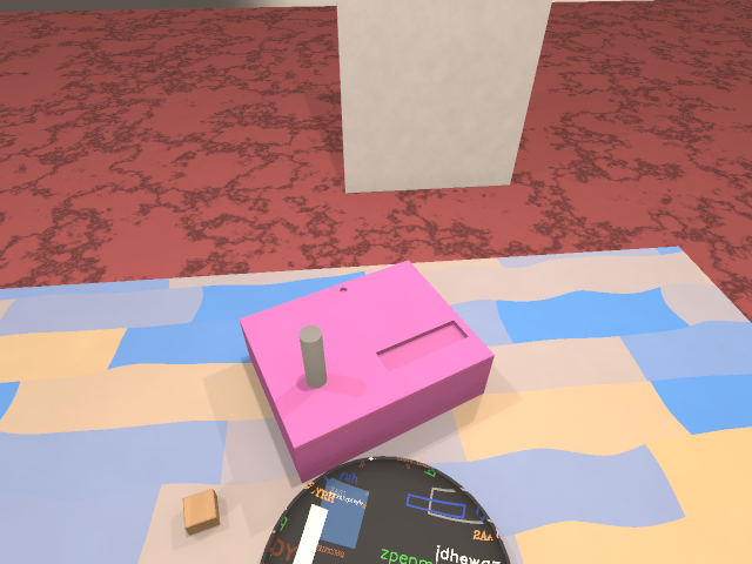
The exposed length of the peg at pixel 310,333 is 0.055 m.
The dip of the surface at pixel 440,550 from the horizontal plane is 0°.
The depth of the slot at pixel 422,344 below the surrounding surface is 0.005 m.
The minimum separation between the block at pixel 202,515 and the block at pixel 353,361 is 0.061 m.
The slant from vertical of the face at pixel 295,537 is 68°.
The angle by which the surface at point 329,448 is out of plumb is 0°.
